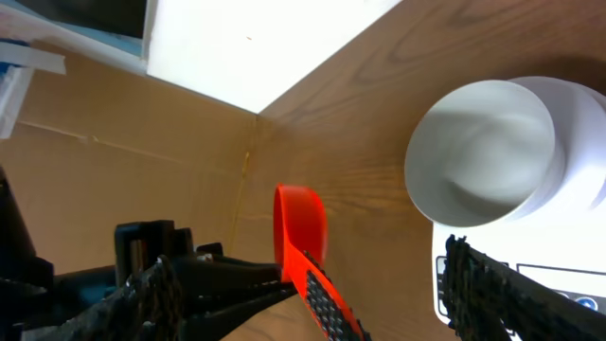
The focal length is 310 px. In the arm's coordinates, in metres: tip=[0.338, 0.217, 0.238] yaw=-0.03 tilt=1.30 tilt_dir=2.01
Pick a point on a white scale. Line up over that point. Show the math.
White scale: pixel (550, 245)
Where the gripper would land: right of the image
Gap right in the image ≈ -0.004 m
Gap up in the image ≈ 0.059 m
Image right, in the arm's axes = (cos(yaw), sin(yaw)) = (cos(-0.03), sin(-0.03)) = (1.000, -0.030)
Image up, in the arm's axes = (-sin(yaw), cos(yaw)) = (0.030, 1.000)
Move = gap right × image right + gap up × image up = -0.004 × (1.000, -0.030) + 0.059 × (0.030, 1.000) = (-0.002, 0.059) m
New position = tip + move = (0.338, 0.217) + (-0.002, 0.059) = (0.336, 0.276) m
Distance to move = √((-0.002)² + 0.059²) = 0.059 m
Lined up before moving (within 0.02 m)? 0.059 ≥ 0.02, so no
